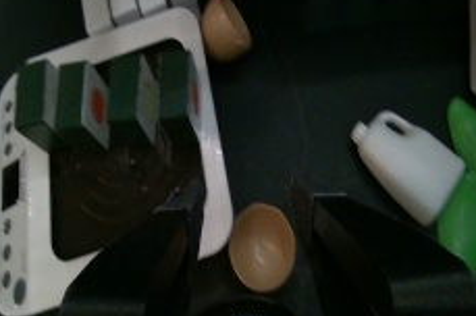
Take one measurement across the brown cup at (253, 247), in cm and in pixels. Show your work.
True span ≈ 4.4 cm
Edges: (229, 247), (296, 247)
Span in pixels = 296 - 229 = 67 px
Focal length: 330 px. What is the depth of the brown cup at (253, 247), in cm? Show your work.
Distance = focal length · true span / span in pixels = 330 · 4.4 / 67 = 21.7 cm
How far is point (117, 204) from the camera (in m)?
0.236
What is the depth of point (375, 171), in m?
0.238
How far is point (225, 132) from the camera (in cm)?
27.1
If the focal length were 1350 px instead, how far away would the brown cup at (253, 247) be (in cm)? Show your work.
Distance = focal length · true span / span in pixels = 1350 · 4.4 / 67 = 88.7 cm
